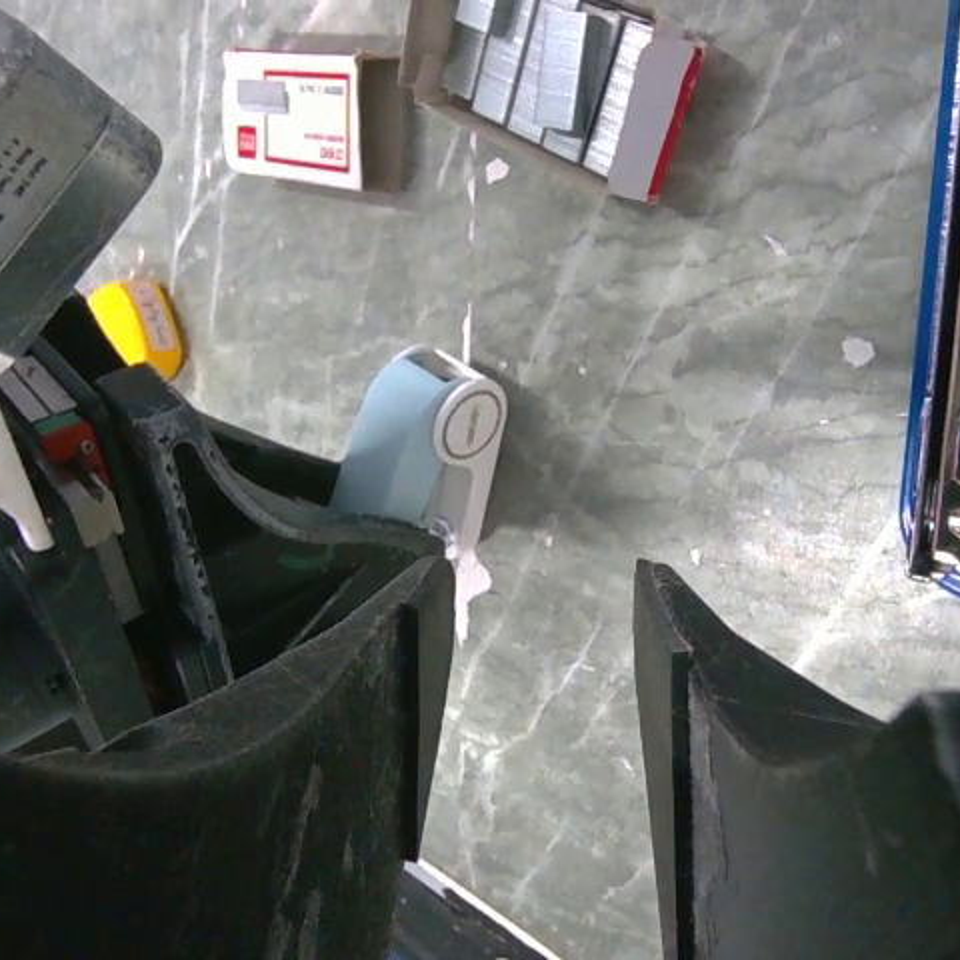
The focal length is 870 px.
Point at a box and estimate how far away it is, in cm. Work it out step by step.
Pixel: (315, 105)
Edges: (312, 185), (315, 53)
Apparent span = √((315 - 312)² + (185 - 53)²) = 132 px
Physical span ≈ 3.7 cm
Distance = focal length × physical span / apparent span = 870 × 3.7 / 132 = 24.4 cm
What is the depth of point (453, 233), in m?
0.255
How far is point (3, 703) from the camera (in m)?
0.153
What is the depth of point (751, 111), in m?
0.192
